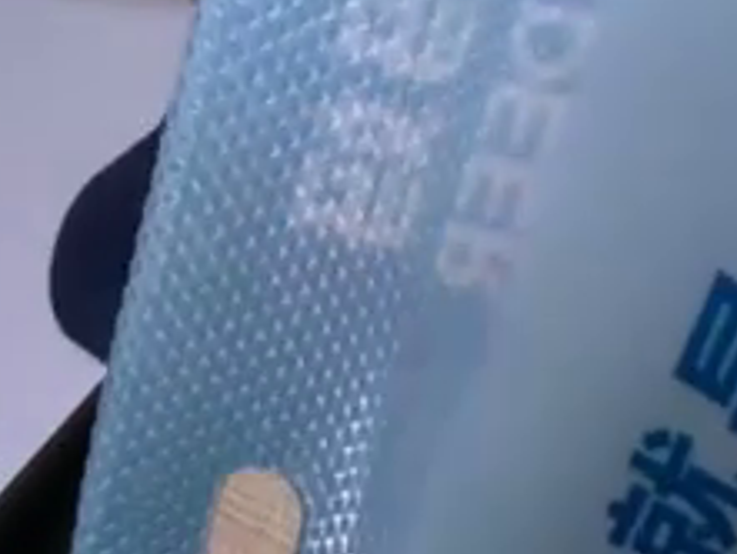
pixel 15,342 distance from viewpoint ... 223 mm
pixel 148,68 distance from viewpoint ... 230 mm
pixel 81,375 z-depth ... 239 mm
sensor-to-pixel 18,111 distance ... 209 mm
